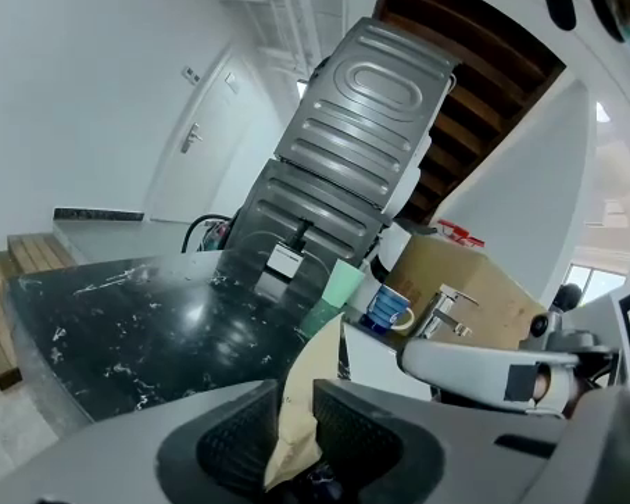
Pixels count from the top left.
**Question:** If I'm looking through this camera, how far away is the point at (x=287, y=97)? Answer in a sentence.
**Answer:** The camera is 2.92 meters from the point at (x=287, y=97).

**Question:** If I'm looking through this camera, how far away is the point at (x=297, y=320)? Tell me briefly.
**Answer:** Maybe 0.28 meters.

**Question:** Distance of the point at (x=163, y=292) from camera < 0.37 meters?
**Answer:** yes

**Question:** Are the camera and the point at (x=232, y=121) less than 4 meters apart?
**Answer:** yes

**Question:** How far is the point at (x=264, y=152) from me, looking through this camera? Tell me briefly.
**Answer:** 3.34 meters from the camera.

